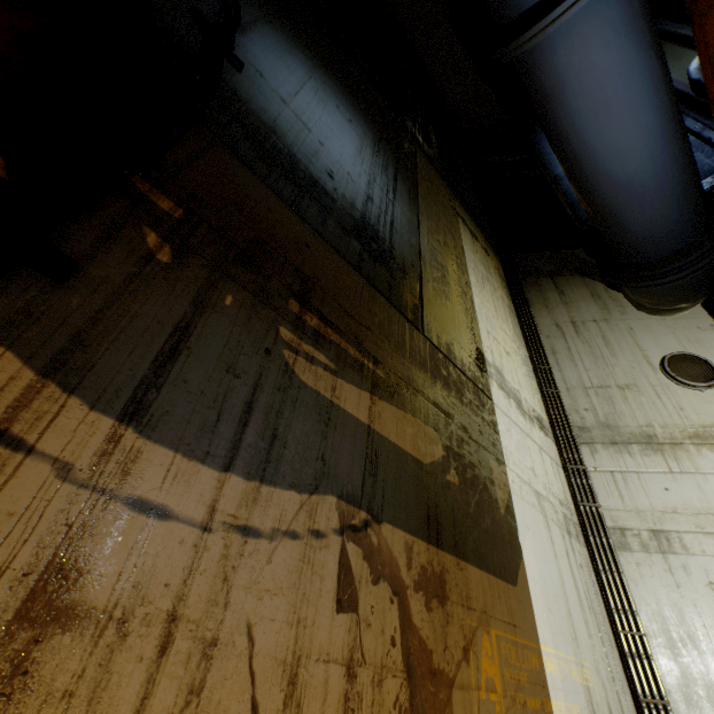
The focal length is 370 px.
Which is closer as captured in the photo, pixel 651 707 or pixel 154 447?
pixel 154 447

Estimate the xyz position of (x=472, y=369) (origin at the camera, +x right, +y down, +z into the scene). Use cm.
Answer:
(142, 14, 449)

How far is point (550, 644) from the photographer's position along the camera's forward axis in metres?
3.06

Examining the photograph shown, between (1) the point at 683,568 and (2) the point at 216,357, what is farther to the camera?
(1) the point at 683,568

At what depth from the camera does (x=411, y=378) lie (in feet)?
10.6

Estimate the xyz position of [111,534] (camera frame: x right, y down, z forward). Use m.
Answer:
(-0.82, 0.59, 1.24)

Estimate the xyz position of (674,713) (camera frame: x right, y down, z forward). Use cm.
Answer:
(323, 362, 374)

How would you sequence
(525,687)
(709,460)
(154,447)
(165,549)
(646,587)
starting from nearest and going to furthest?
(165,549), (154,447), (525,687), (646,587), (709,460)

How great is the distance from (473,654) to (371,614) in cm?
97

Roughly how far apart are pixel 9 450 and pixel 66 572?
409 millimetres

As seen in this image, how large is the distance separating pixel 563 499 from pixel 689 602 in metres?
1.61

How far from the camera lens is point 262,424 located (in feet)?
6.13

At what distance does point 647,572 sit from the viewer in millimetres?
4557

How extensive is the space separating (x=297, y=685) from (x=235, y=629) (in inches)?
14.4

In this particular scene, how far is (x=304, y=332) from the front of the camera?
242cm

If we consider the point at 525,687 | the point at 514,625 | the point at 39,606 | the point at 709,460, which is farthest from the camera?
the point at 709,460

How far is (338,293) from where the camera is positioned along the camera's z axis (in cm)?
294

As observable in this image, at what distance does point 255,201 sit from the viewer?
104 inches

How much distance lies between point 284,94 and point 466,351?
11.5 feet

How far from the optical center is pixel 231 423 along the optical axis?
1.74 m

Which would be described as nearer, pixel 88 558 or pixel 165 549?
pixel 88 558

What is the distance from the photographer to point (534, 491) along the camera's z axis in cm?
427

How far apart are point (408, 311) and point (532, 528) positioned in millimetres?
2574
